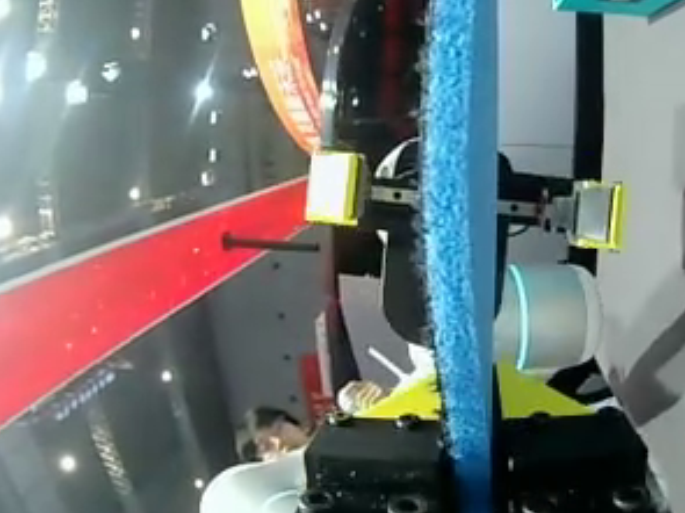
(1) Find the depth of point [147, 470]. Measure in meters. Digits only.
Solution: 5.39
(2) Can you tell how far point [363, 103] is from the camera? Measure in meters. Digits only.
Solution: 2.70
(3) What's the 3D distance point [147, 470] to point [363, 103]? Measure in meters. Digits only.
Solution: 5.15
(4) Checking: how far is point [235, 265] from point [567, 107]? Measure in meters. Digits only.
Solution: 4.60
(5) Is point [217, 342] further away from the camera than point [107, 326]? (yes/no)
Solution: Yes.
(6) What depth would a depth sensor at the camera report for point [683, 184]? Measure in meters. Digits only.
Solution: 0.46
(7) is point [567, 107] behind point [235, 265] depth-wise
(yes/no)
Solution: No.
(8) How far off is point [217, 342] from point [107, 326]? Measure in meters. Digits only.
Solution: 1.94
